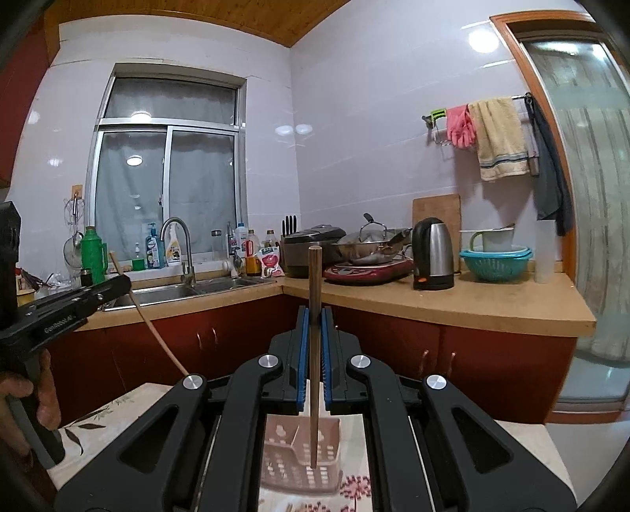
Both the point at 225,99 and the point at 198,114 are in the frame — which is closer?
the point at 198,114

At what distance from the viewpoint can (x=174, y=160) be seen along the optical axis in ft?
4.581

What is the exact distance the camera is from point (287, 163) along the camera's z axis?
1776 millimetres

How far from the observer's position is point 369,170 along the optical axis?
1.320 metres

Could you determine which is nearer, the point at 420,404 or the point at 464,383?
the point at 420,404

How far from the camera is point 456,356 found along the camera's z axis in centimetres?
50.3

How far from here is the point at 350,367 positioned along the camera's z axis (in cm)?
7.8

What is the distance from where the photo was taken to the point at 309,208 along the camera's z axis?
5.748 feet

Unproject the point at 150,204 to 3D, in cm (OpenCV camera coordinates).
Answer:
(-108.9, -32.6, 131.6)

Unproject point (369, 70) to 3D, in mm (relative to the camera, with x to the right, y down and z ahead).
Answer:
(342, -1163, 1192)

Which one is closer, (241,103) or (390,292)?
(390,292)

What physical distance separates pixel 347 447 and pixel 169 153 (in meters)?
1.717

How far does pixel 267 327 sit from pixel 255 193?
0.968 metres

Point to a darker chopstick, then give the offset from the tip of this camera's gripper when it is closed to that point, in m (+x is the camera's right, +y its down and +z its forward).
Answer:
(314,275), offset (-0.001, -0.026, -0.016)

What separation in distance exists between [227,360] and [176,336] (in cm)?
23.9

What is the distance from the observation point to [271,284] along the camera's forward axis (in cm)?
108.7

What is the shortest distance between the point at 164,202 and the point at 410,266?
1.448 meters

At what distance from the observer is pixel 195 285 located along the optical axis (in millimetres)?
1168
